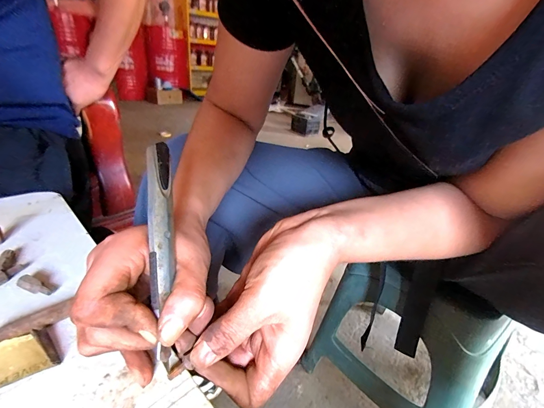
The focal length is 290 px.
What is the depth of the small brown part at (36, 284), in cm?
23.0
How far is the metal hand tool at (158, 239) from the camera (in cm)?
19.1
